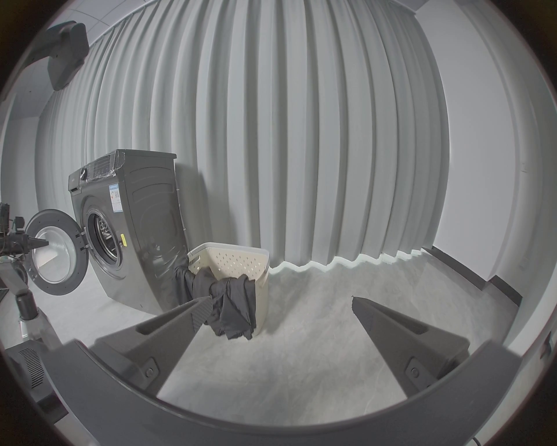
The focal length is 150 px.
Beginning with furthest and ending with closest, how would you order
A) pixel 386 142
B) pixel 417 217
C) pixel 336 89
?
1. pixel 417 217
2. pixel 386 142
3. pixel 336 89

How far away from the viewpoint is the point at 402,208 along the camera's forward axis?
39.54 inches

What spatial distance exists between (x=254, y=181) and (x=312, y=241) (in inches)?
23.55

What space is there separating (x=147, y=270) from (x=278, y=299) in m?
0.709

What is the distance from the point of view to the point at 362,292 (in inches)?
33.28

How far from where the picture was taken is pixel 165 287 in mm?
636

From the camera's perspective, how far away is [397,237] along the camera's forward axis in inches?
42.90

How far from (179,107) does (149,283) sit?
3.435 ft

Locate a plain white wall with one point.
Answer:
[481,145]

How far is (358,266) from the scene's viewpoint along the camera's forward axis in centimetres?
112.0

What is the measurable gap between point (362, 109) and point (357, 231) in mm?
876

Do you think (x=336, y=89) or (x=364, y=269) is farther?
(x=364, y=269)

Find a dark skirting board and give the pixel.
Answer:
(468, 272)

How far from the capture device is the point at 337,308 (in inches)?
29.50

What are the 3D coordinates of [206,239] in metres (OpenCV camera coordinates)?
(-0.543, 0.131, 1.072)

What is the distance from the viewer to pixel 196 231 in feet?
3.327

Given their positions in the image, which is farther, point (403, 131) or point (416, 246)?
point (416, 246)

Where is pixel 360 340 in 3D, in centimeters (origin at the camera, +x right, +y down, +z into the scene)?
(38.2, 55.1, 53.9)

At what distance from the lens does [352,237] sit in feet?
3.598
